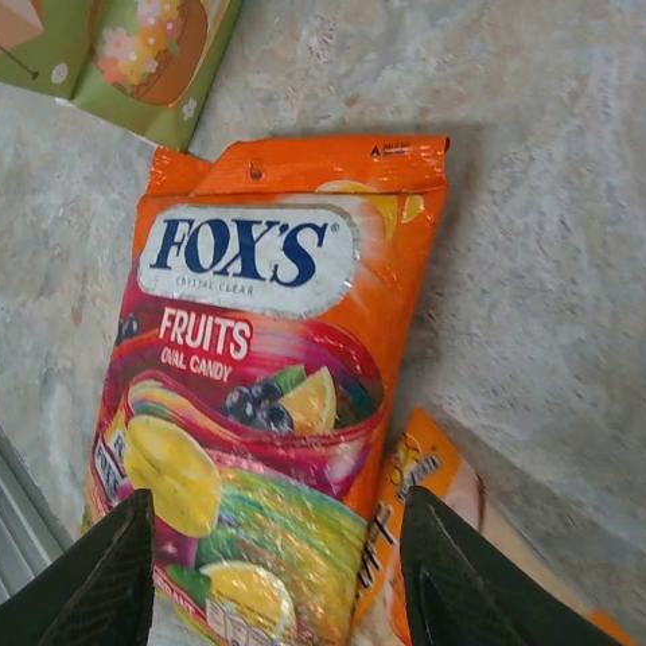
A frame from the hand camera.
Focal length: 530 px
how far forward must the claw go to be level with the orange packet near column 427, row 450
Use inches. Number only.

1.5

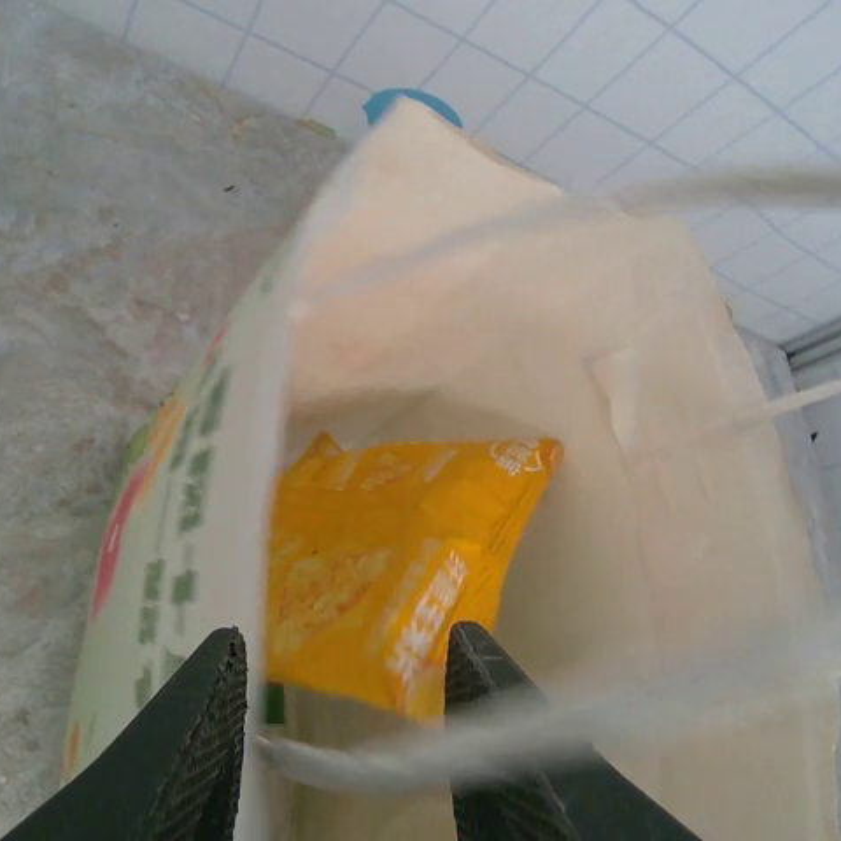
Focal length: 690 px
how far forward must the claw go to be level with the yellow packet near column 384, row 587
Use inches. Number only.

3.3

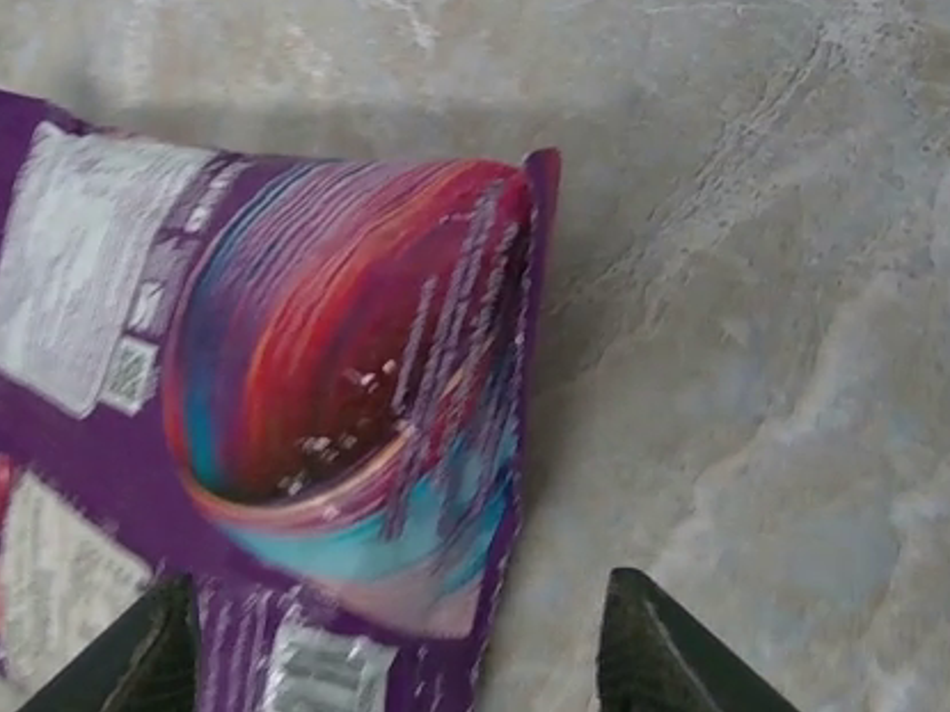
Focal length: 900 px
how far forward must the claw go to be level with the glossy purple packet near column 264, row 362
Use inches. Number only.

2.0

